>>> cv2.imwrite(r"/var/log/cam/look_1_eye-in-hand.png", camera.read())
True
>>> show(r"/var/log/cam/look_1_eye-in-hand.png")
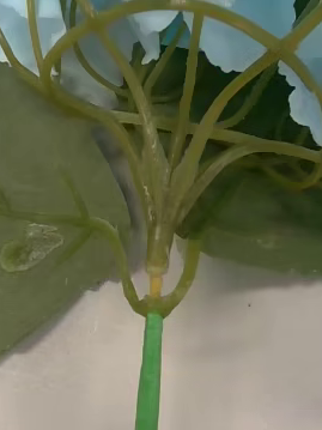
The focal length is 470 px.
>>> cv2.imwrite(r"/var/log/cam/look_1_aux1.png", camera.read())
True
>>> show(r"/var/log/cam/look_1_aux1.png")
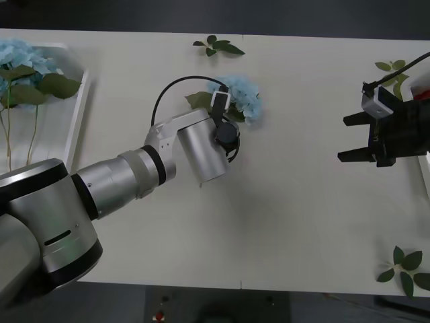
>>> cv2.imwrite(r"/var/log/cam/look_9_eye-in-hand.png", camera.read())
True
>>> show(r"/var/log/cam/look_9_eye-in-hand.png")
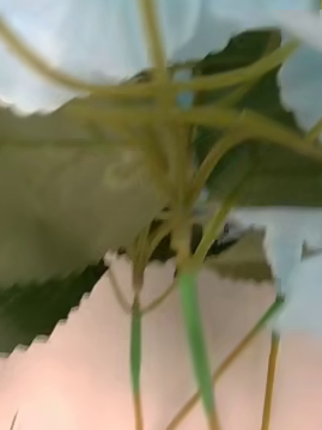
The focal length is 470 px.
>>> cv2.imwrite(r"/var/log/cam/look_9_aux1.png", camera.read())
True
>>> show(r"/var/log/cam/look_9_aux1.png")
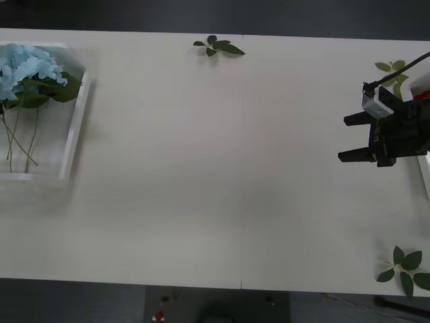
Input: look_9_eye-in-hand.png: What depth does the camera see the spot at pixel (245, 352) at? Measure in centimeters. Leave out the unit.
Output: 23.9
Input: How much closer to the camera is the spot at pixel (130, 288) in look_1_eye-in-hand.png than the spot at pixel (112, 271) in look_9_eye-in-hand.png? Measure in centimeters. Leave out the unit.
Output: 13.7
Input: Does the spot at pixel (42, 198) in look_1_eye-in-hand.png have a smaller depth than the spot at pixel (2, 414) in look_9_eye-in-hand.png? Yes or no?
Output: yes
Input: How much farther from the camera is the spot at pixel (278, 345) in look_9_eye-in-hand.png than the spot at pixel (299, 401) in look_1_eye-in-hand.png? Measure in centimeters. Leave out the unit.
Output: 12.6
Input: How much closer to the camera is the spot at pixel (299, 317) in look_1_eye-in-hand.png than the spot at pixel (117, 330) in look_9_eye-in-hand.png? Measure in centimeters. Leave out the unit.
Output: 12.2
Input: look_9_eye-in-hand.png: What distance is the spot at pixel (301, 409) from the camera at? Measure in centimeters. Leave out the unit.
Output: 23.1
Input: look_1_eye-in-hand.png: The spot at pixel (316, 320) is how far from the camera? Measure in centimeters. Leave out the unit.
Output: 11.8
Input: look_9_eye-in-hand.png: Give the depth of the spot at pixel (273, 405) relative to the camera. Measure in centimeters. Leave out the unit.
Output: 23.1
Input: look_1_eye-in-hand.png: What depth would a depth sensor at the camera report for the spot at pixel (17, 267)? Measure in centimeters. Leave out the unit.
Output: 11.5
